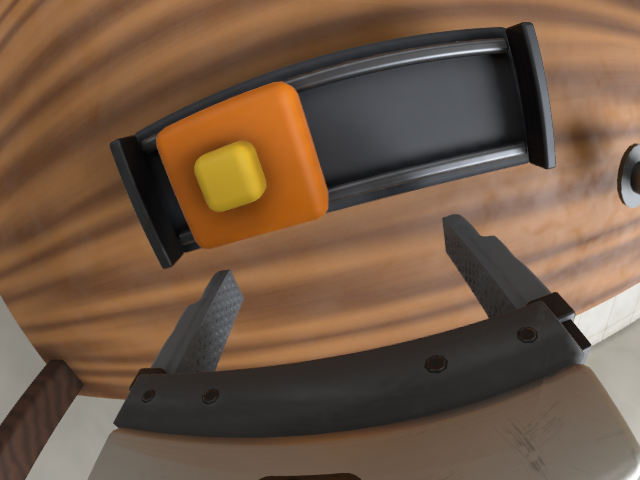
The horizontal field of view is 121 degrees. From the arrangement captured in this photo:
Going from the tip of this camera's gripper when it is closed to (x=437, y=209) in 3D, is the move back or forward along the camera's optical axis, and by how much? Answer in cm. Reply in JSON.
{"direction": "forward", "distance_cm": 4.9}

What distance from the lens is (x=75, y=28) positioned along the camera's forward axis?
145mm

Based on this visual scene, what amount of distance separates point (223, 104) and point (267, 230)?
52 millimetres

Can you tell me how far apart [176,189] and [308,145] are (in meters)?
0.06

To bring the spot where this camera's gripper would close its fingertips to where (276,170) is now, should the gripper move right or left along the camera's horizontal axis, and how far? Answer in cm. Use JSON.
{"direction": "left", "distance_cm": 2.4}

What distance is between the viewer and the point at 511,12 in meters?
0.14

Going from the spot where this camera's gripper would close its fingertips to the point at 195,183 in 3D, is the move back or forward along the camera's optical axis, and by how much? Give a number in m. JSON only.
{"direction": "back", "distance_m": 0.042}

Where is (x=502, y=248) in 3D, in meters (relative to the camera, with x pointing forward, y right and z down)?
(0.100, 0.069, 0.003)

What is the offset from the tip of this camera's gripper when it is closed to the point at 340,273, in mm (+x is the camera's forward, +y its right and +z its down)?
(72, 7, 14)

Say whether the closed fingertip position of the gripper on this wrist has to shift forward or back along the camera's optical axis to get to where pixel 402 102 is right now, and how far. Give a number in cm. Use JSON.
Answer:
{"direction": "back", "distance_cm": 1.9}

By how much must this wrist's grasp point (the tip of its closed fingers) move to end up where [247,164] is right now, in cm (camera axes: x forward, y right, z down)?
(-5.5, -3.3, -3.6)

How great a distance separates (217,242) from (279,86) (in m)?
0.07

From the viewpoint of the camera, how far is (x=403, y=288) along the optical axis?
22.8 cm

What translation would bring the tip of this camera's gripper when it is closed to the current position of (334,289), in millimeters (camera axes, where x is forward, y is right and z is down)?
(78, 3, 27)

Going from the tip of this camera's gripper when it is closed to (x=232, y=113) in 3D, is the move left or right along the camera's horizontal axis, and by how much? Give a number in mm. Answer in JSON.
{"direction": "left", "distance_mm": 40}

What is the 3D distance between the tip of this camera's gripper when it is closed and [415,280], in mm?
100

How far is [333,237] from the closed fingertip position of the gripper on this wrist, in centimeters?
6.2

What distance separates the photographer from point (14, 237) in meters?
0.23

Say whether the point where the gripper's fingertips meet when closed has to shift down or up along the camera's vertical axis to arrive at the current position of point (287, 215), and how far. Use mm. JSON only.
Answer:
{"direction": "up", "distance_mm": 20}

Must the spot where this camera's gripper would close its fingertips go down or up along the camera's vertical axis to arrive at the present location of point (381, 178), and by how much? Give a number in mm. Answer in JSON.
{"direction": "up", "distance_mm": 40}
